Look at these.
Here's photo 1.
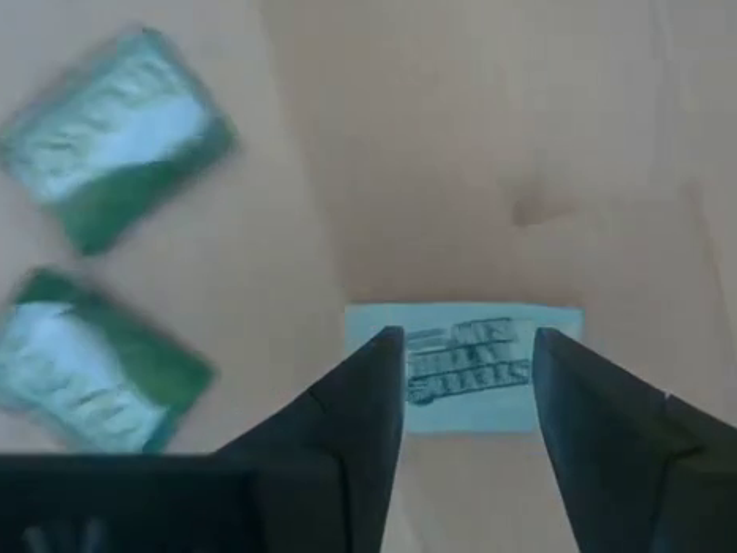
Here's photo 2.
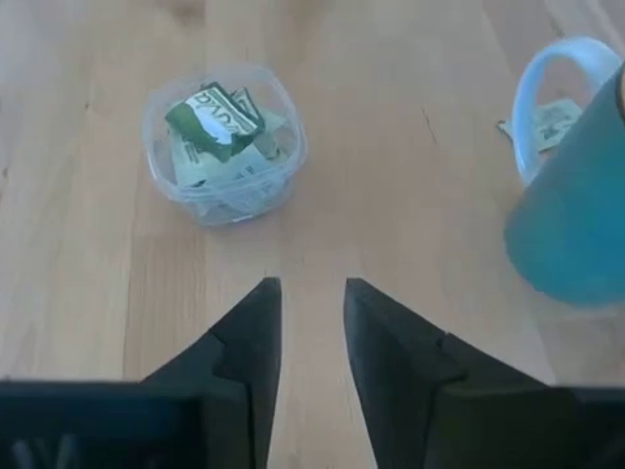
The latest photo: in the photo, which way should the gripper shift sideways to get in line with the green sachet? Left
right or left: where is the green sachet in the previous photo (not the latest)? Left
